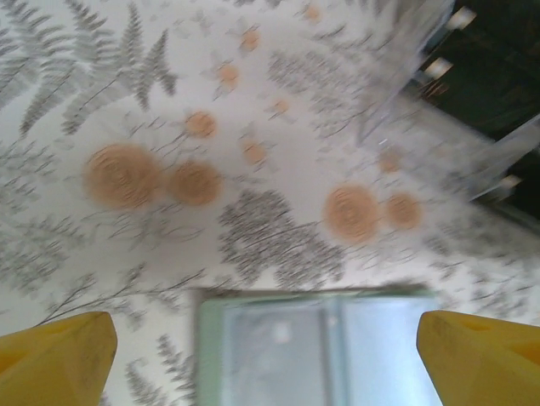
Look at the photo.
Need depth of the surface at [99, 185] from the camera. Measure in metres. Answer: The range from the camera to the surface at [99, 185] is 0.19 m.
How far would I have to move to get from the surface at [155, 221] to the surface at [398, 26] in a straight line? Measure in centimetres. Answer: The surface at [155, 221] and the surface at [398, 26] are 26 cm apart.
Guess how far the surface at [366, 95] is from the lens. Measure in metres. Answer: Along the camera's viewing axis, the surface at [366, 95] is 0.26 m out.
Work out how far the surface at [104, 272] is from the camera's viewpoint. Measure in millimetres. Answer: The z-distance from the camera to the surface at [104, 272] is 177 mm.
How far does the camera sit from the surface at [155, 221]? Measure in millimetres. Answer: The range from the camera to the surface at [155, 221] is 190 mm.
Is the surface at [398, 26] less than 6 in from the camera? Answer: No.
